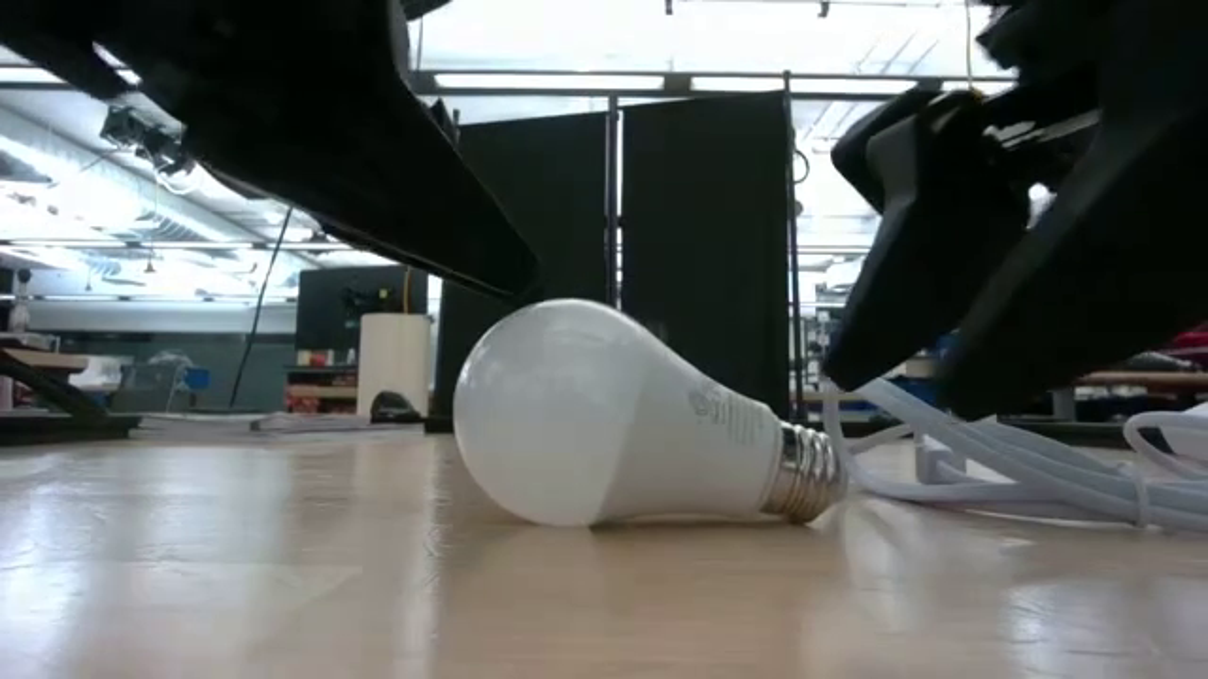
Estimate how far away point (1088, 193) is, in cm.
10.9
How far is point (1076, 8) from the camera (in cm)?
14.1
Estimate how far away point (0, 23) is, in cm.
9.0
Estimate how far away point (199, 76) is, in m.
0.145
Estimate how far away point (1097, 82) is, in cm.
14.1
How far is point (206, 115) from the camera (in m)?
0.125
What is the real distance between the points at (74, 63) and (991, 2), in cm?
20.3
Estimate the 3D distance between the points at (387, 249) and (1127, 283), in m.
0.190
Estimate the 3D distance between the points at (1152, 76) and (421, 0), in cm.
19.7
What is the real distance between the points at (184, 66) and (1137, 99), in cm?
20.5
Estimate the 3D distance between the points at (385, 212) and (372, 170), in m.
0.011
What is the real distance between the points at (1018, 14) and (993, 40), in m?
0.007
